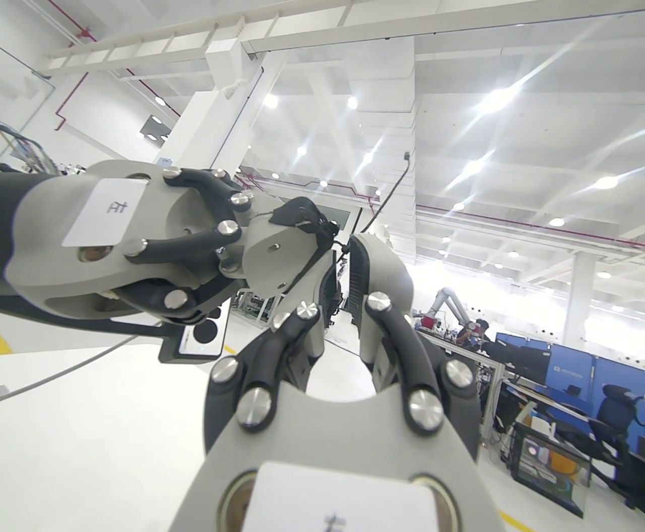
### Is pixel [100, 131] or is pixel [503, 93] the farther one from the camera? Reply in plain English.
Pixel [100, 131] is more distant.

### Which one is closer up, pixel [168, 74] or pixel [546, 48]? Reply in plain English.
Pixel [546, 48] is closer.

### Along the viewing direction, how far away is pixel [336, 192]? Reply in plain English.
Pixel [336, 192] sits about 650 centimetres away.

